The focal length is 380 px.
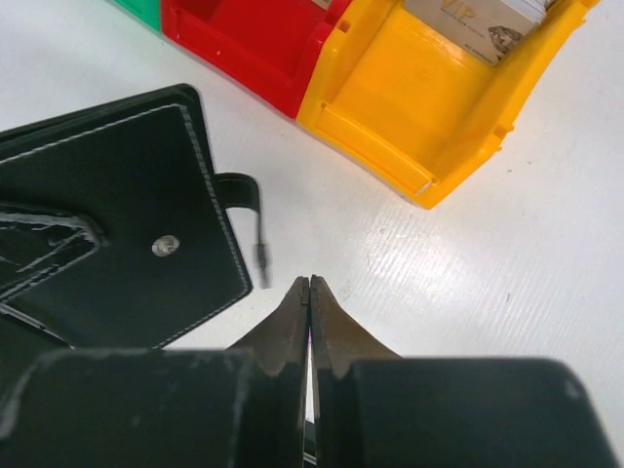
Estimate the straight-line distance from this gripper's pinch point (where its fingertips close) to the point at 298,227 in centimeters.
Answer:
16.6

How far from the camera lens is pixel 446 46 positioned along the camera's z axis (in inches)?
11.52

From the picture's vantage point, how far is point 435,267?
30.9 centimetres

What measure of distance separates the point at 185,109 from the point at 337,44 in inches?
5.96

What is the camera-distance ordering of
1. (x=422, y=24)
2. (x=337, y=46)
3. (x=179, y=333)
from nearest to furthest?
(x=179, y=333), (x=337, y=46), (x=422, y=24)

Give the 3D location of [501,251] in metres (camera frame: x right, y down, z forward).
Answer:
(0.152, 0.010, 0.305)

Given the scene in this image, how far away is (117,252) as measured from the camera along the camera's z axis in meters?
0.123

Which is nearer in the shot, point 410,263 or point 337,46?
point 337,46

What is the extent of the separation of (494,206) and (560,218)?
0.052m

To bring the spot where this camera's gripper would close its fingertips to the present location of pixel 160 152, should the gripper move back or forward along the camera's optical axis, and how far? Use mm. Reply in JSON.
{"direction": "back", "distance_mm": 38}

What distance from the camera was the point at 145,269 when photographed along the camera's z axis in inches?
5.28

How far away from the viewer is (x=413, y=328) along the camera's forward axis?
31.3 cm

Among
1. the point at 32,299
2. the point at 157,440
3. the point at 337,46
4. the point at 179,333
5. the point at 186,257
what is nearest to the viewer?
the point at 157,440

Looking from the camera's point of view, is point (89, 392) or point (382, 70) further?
point (382, 70)

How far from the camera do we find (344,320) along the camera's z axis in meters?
0.098

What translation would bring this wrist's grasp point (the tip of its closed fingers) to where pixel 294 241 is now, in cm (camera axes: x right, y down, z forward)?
(-1.4, -1.6, 16.5)

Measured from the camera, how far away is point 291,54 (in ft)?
0.985

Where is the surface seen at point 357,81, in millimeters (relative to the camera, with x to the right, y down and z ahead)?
(35, -124, 299)

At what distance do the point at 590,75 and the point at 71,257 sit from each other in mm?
364

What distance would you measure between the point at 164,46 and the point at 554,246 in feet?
1.167

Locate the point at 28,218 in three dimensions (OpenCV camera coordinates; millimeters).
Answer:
(-74, -5, 98)

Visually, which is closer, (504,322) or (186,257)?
(186,257)

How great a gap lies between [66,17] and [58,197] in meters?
0.304

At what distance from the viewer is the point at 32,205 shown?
10.1cm

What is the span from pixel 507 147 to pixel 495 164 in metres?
0.016

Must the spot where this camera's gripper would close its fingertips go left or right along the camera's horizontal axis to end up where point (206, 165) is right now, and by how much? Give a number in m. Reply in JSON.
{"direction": "left", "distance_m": 0.033}

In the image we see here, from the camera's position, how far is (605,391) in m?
0.306
